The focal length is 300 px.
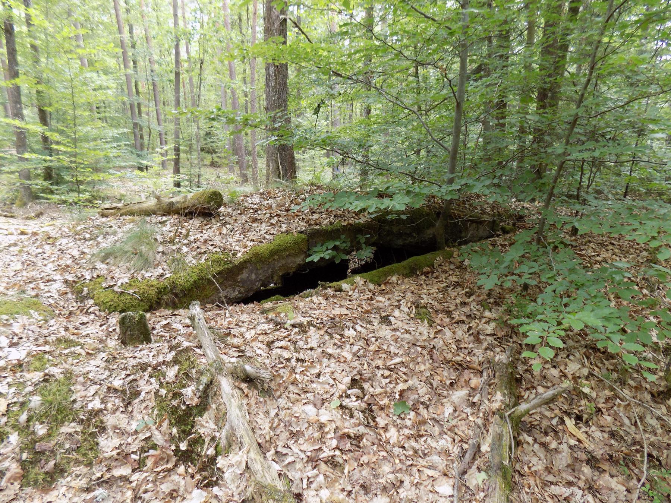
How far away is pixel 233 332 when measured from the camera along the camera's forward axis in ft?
12.8

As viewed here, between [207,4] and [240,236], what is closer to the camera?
[240,236]

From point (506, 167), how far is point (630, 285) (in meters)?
2.20

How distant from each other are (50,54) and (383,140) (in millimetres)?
9409

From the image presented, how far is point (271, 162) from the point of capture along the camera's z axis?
7680 mm

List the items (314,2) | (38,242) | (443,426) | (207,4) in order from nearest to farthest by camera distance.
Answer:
(443,426) → (314,2) → (38,242) → (207,4)

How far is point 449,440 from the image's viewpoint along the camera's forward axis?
3.04 meters

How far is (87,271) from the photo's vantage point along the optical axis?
15.0ft

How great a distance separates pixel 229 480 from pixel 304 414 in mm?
870

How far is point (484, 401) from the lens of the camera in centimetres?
330

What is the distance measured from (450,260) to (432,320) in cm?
168

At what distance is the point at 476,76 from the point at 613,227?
3.01m

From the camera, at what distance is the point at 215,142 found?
64.8 feet

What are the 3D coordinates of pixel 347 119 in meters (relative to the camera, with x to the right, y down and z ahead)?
(0.57, -6.41, 14.83)

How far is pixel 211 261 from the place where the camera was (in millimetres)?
4816

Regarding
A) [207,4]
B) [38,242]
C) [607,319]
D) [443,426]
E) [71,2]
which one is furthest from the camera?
[207,4]

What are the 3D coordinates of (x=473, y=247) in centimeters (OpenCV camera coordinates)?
(197, -6, 434)

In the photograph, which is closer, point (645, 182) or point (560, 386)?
point (560, 386)

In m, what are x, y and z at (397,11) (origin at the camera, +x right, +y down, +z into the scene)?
(0.75, -2.92, 3.71)

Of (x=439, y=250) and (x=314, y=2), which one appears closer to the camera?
(x=314, y=2)

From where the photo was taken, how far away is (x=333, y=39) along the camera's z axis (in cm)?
496

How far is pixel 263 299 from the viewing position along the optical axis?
530 centimetres

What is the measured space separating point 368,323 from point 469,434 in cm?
171
